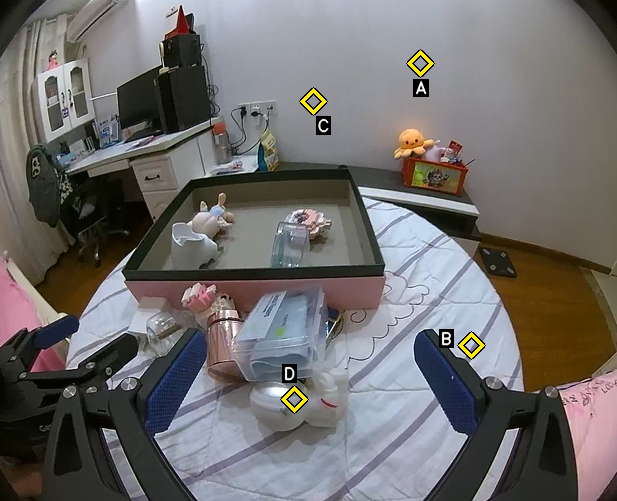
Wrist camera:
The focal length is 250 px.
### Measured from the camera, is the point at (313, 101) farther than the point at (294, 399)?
Yes.

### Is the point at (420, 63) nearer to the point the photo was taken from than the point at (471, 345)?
No.

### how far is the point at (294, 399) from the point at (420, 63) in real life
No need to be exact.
The point at (420, 63) and the point at (294, 399) sit about 146 centimeters from each other.

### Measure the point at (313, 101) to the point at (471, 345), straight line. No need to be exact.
The distance separating the point at (313, 101) and the point at (471, 345) is roughly 137 centimeters.

